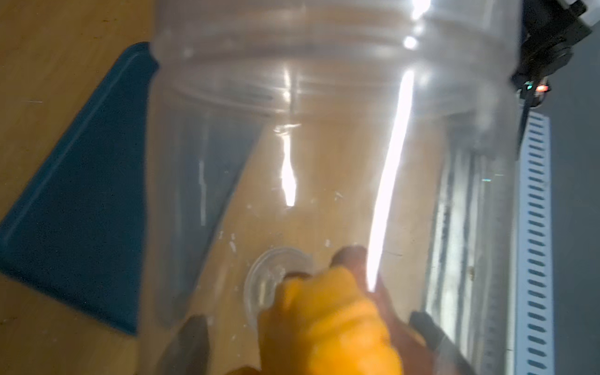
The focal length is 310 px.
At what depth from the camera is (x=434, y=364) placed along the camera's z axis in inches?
3.17

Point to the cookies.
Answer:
(331, 350)

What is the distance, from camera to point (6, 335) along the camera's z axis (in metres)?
0.333

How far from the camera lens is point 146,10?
45.6 cm

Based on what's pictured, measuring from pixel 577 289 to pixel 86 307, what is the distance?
53.4cm

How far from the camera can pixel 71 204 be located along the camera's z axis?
1.208 feet

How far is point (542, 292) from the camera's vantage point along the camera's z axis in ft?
1.188

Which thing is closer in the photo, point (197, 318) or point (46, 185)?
point (197, 318)

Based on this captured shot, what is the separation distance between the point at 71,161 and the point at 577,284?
0.607 metres

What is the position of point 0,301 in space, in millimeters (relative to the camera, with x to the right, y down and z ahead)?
(-312, 109, 341)

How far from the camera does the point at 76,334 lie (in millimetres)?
336

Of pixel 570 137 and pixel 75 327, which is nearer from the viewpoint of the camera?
pixel 75 327

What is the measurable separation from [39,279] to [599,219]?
2.123 feet

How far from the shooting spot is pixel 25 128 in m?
0.394

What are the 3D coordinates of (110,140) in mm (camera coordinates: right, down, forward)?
(-238, -56, 393)

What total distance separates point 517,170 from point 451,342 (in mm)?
221

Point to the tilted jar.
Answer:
(326, 65)

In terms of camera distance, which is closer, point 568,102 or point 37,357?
point 37,357

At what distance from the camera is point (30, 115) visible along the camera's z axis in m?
0.400
